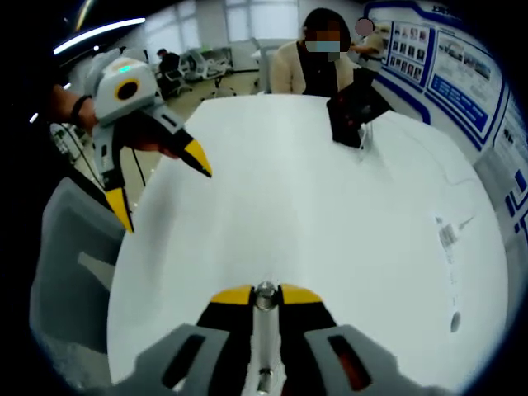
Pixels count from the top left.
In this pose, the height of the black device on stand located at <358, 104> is 10.9 centimeters.
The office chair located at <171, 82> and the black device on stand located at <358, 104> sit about 390.0 centimeters from each other.
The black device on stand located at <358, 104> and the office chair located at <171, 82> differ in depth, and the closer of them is the black device on stand.
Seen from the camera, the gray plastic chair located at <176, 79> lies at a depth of 250.4 centimeters.
